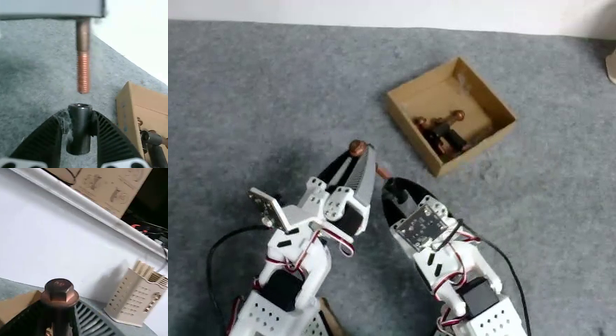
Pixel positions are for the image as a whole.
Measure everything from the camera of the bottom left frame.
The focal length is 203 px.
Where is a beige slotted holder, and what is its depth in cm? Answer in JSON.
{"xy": [137, 296], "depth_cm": 61.0}
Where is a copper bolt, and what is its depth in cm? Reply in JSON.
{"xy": [59, 318], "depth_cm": 11.4}
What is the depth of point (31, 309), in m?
0.114
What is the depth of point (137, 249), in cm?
69.4
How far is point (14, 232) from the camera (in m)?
0.479
